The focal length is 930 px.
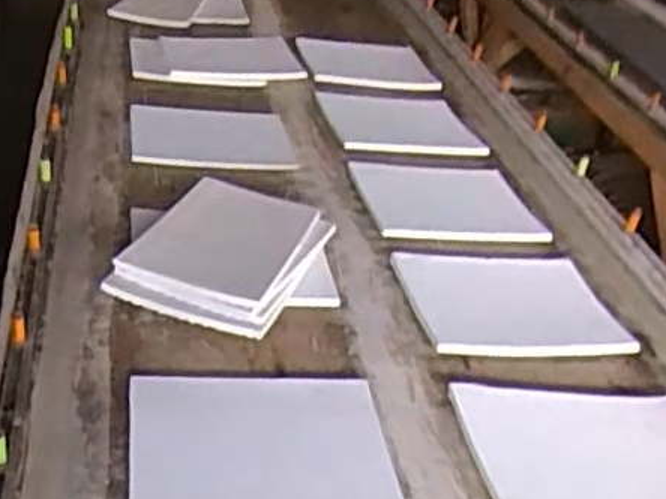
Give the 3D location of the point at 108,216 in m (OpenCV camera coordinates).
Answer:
(-0.308, -0.045, 1.253)

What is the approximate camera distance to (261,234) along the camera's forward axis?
119.3cm

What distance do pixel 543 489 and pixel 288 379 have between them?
0.950 ft

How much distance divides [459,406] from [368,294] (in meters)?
0.241

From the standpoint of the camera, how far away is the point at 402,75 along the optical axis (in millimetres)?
1785

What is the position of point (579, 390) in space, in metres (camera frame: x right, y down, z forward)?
(0.292, 0.167, 1.130)

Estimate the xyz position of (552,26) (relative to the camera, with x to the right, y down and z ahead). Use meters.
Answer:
(0.525, -0.536, 2.256)

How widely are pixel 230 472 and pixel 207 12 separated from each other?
124.7 centimetres

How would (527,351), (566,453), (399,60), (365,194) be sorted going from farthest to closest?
(399,60) → (365,194) → (527,351) → (566,453)

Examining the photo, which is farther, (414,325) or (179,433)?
(414,325)

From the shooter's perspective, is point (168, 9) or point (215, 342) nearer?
point (215, 342)

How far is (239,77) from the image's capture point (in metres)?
1.696

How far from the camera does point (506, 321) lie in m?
1.196

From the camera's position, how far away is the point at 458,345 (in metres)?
1.147

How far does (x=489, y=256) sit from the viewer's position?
1.338 meters

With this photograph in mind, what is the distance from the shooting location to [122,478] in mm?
888

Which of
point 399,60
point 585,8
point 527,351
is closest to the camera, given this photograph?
point 527,351

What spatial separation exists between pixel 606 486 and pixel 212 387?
1.388ft

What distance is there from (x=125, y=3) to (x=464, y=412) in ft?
3.815

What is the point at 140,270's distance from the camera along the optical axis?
1087 millimetres

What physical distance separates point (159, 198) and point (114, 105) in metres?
0.252

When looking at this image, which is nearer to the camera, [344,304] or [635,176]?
[344,304]

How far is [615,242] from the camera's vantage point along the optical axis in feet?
4.516
